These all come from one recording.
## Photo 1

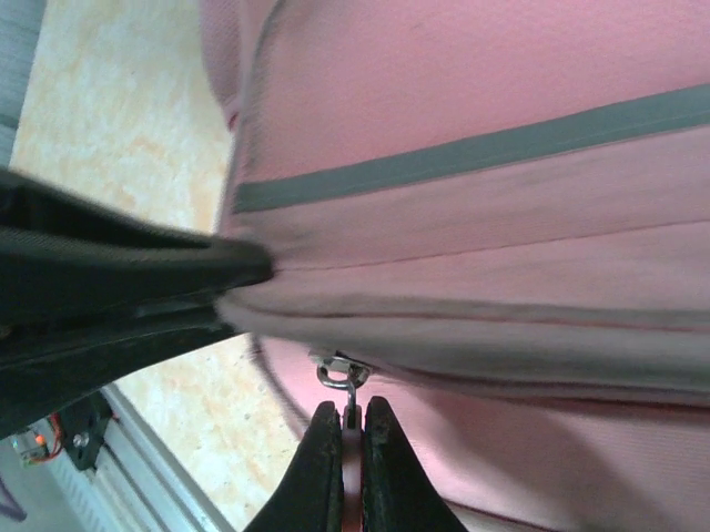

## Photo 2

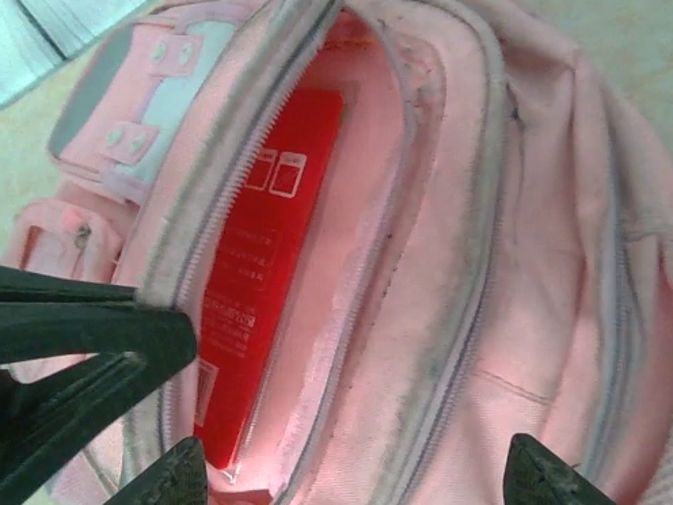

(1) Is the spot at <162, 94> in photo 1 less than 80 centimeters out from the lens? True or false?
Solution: True.
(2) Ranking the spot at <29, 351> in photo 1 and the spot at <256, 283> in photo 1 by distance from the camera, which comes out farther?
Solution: The spot at <256, 283> in photo 1 is more distant.
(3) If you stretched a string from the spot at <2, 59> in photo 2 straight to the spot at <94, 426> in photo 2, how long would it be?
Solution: Roughly 64.7 centimeters in a straight line.
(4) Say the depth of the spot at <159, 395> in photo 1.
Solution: The camera is 33.7 centimeters from the spot at <159, 395> in photo 1.
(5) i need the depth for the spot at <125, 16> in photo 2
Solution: It's roughly 55.0 centimeters from the lens.
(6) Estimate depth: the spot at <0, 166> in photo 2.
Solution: 62.5 centimeters.
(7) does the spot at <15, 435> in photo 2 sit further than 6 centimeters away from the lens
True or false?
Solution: True.
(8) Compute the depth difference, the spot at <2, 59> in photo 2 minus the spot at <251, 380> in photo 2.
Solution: Around 44.9 centimeters deeper.
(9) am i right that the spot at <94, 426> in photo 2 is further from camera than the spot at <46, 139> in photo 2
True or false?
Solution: False.
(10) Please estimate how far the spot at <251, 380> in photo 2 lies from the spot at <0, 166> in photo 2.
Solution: About 59.9 centimeters, straight-line.
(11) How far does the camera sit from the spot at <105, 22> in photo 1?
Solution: Close to 39.9 centimeters.
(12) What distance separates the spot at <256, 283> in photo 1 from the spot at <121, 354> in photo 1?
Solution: 3.6 centimeters
